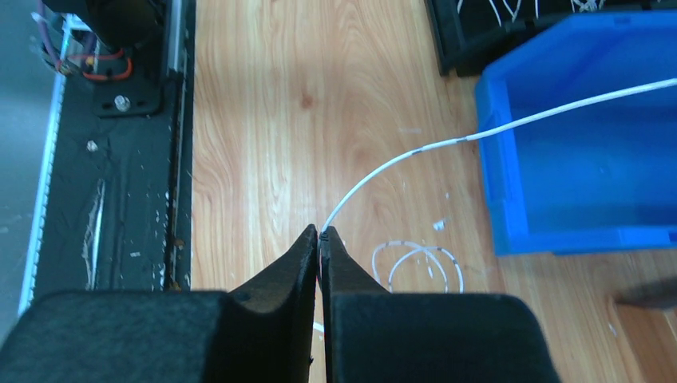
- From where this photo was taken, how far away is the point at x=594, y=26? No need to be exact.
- The camera is 22 cm from the point at x=594, y=26.
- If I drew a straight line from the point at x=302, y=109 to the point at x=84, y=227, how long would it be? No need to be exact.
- I get 23 cm.
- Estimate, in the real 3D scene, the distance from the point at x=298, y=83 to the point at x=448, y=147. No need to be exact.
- Estimated: 16 cm.
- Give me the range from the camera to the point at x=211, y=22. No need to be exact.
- Roughly 37 cm from the viewpoint.
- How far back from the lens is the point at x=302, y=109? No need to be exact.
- I'd say 34 cm.
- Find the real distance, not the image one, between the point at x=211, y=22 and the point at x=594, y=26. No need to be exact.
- I'd say 35 cm.
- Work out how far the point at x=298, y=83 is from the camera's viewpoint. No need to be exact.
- Around 35 cm.
